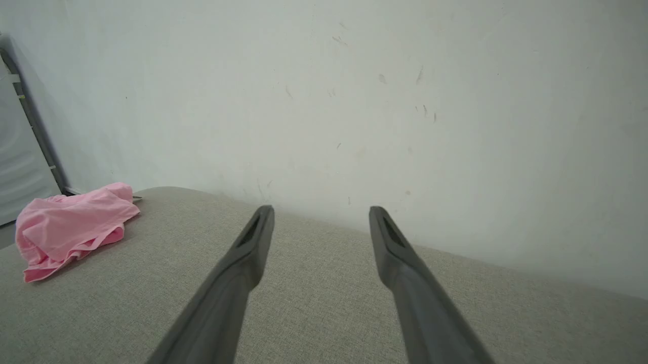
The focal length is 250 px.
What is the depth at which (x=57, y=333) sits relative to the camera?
10.17 inches

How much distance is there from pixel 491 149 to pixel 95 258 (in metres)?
0.648

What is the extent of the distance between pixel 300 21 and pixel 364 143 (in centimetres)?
26.1

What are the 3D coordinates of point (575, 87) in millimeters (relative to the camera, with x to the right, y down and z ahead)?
(357, -134, 333)

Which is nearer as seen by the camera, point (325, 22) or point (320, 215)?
point (325, 22)

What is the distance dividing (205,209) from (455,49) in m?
0.542

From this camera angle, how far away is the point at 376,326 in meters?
0.265

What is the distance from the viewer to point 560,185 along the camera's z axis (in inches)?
15.20

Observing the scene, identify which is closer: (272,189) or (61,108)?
(272,189)

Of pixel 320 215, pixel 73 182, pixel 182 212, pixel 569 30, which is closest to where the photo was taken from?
pixel 569 30

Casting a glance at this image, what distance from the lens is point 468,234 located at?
0.481 m

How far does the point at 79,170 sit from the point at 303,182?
127.9 cm

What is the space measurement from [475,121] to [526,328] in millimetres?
297

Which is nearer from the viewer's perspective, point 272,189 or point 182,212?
point 182,212

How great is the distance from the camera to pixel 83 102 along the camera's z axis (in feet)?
3.002

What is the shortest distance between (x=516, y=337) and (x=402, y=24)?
0.451 meters

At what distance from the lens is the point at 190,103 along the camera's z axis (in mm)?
675

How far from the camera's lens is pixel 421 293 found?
6.5cm

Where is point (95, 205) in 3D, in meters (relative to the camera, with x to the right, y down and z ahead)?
(-0.395, 0.042, 0.423)

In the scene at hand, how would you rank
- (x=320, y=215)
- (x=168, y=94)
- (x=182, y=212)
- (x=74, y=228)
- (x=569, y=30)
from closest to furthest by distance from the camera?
(x=569, y=30)
(x=74, y=228)
(x=182, y=212)
(x=320, y=215)
(x=168, y=94)

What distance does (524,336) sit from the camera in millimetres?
254

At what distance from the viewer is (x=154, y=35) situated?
0.632 metres

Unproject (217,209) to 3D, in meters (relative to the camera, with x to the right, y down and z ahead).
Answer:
(-0.220, 0.058, 0.523)
